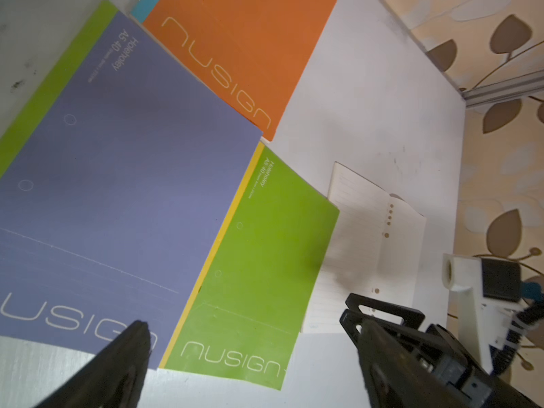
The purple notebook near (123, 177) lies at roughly seventeen centimetres from the camera.
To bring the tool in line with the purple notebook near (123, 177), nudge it left.
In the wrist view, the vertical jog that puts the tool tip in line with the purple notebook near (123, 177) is three centimetres up.
